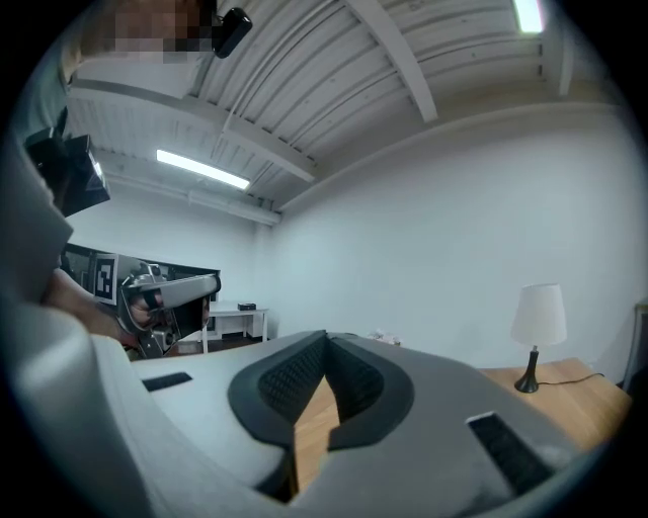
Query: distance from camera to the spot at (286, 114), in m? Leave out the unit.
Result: 1.140
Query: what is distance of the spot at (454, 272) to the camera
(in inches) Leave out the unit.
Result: 30.5
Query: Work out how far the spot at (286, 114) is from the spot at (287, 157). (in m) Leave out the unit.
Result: 0.429
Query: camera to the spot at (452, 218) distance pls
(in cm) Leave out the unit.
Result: 81.1
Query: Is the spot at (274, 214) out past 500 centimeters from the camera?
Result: no
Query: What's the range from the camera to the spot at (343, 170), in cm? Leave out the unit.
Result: 146.8
